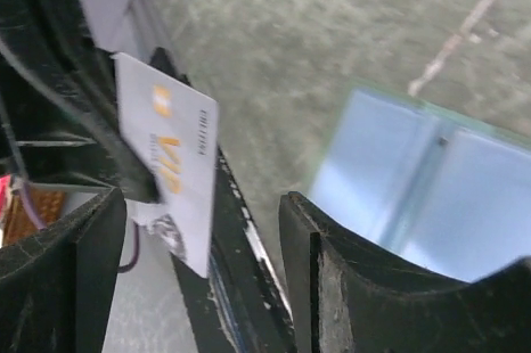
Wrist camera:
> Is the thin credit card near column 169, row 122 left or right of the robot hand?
left
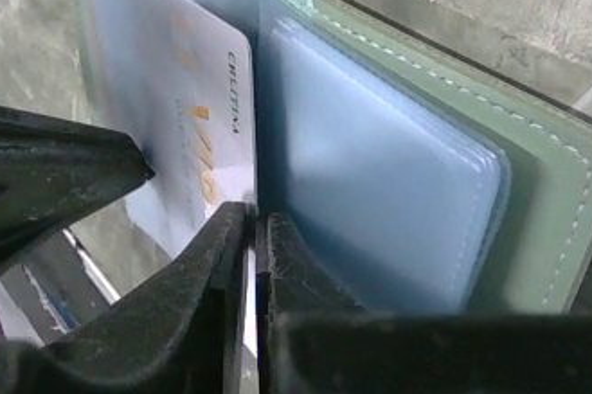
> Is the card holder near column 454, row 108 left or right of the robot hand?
right
